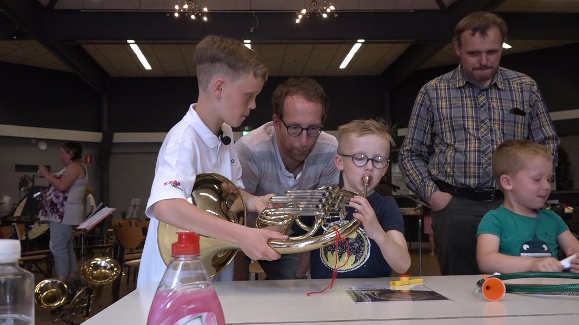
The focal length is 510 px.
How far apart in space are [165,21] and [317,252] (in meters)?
8.14

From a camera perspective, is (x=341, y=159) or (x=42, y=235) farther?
(x=42, y=235)

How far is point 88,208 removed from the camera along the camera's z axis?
1262cm

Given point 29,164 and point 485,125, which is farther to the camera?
point 29,164

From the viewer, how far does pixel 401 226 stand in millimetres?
1894

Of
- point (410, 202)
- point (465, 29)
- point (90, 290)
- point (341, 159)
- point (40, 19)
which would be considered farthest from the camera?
point (410, 202)

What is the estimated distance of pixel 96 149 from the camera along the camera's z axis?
14.9 meters

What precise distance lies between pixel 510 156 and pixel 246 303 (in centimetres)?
133

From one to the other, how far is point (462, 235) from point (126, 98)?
13.8m

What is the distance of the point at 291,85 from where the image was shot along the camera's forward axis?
2.32 metres

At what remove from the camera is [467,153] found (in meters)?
2.48

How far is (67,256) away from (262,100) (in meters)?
9.33

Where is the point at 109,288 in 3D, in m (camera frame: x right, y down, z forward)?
(-2.43, 1.69, 6.93)

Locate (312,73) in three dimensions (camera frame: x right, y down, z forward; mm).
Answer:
(647, -2537, 14578)

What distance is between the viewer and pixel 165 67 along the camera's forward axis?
1368cm

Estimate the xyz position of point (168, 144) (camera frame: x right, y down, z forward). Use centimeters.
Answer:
(-40, -6, 168)

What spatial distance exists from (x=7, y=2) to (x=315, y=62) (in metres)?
7.50

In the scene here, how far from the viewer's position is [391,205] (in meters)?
1.96

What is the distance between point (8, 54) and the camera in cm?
1211

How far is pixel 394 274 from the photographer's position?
635cm

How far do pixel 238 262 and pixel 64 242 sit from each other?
4405mm

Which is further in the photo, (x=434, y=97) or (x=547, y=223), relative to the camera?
(x=434, y=97)

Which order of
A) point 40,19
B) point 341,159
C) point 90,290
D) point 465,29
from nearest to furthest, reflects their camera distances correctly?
1. point 341,159
2. point 465,29
3. point 90,290
4. point 40,19
